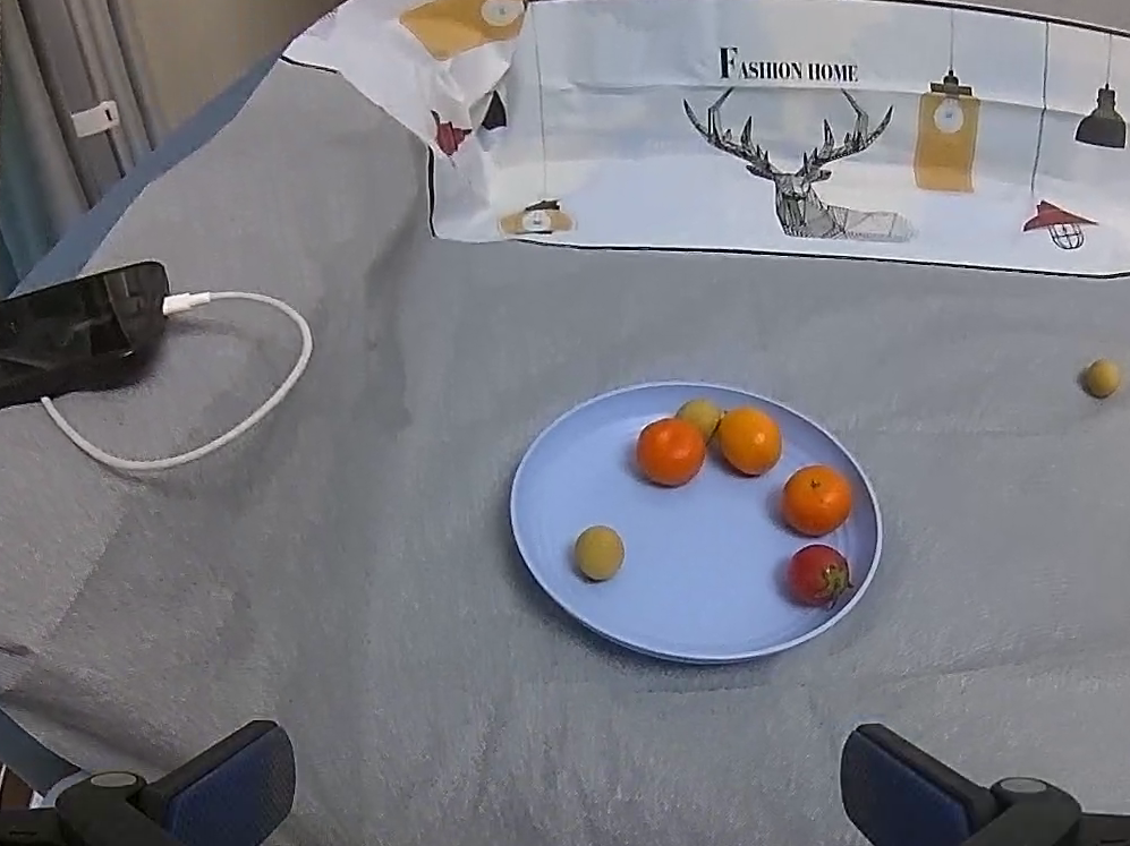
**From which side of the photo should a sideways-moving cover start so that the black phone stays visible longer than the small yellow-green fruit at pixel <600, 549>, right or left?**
Right.

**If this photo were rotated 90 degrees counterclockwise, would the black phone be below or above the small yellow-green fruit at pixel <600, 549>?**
Below.

